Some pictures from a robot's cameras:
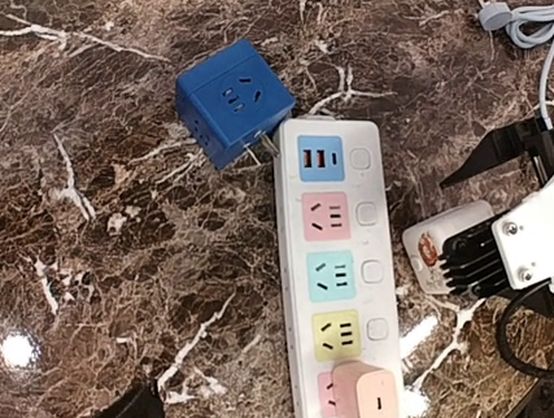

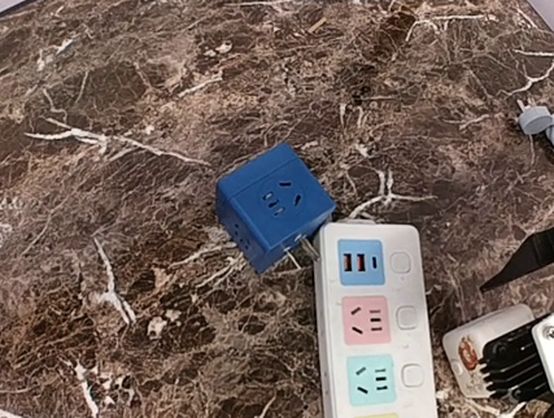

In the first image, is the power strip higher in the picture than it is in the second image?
Yes.
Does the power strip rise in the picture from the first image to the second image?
No.
